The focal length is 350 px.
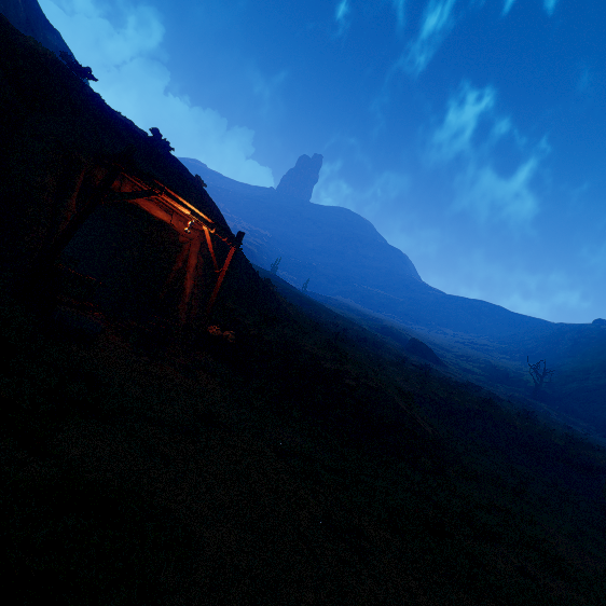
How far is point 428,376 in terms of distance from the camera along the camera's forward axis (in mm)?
27881

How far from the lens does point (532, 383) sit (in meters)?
58.1

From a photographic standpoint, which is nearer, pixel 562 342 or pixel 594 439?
pixel 594 439

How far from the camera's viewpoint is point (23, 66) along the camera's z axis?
1011cm

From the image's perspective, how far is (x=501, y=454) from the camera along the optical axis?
1936cm

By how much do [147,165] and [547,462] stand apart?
25671mm

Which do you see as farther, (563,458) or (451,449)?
(563,458)

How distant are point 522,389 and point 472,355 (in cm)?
1587

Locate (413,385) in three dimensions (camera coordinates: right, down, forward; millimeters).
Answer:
(6870, 5102, 21809)

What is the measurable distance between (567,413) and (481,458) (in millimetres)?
42230

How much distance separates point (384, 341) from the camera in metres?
50.6

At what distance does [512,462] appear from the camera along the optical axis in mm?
19072

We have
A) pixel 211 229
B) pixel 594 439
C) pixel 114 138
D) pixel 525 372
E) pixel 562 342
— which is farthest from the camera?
pixel 562 342

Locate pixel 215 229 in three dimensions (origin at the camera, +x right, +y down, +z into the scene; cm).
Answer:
(-308, -260, 1189)

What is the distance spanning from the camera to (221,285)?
42.1 ft

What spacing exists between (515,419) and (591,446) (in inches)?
228

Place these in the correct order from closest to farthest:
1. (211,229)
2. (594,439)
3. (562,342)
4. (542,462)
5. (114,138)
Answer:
1. (211,229)
2. (114,138)
3. (542,462)
4. (594,439)
5. (562,342)

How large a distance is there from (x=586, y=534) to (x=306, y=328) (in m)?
13.4

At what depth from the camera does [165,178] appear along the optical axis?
14.8 metres

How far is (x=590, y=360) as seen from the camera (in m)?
63.0

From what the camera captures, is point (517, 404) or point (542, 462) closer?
point (542, 462)

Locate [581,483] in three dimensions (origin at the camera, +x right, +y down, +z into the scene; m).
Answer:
(15.08, 9.74, 19.04)

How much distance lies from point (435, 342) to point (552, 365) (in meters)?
22.2
